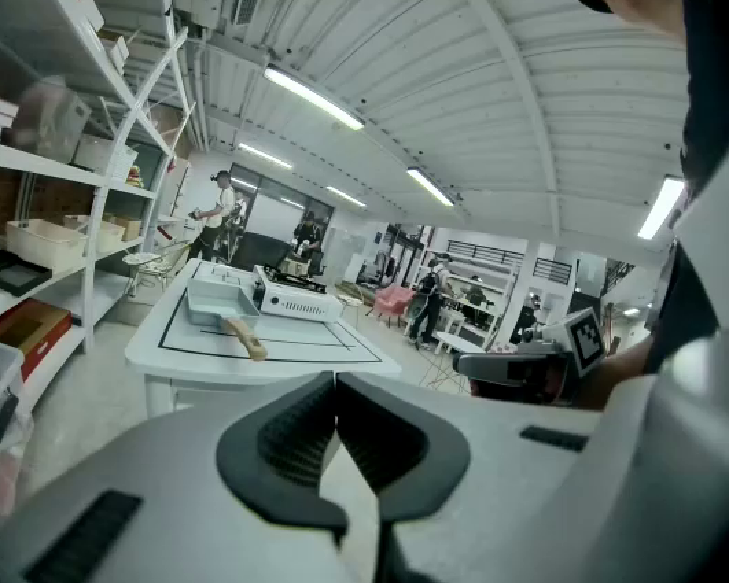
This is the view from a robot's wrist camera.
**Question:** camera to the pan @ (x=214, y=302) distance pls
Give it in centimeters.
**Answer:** About 46.8 cm.

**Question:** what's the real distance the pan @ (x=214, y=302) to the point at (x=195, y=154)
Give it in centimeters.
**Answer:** 533.7 cm or so.

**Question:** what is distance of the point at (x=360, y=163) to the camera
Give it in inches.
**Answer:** Depth: 142.3 in.

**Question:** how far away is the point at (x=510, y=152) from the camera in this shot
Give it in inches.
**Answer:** Maybe 78.6 in.

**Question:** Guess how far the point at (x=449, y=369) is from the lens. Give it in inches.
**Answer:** About 118.8 in.

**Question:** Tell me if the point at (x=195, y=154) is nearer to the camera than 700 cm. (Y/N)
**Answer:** Y

